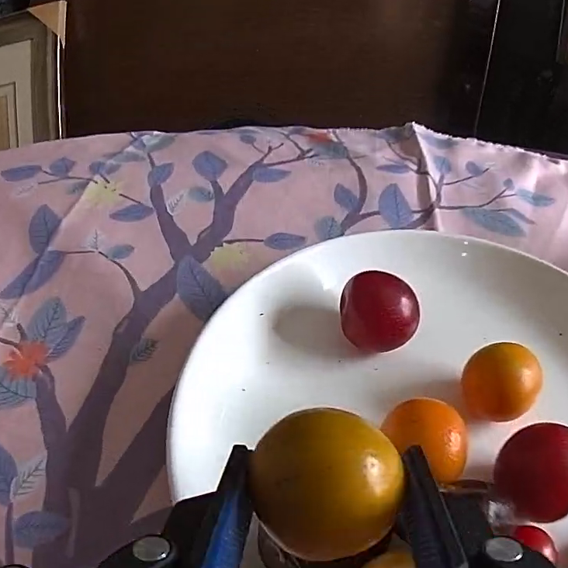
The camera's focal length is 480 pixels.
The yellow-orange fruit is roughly 3 cm across.
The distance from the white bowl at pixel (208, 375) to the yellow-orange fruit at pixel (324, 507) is 10 cm.
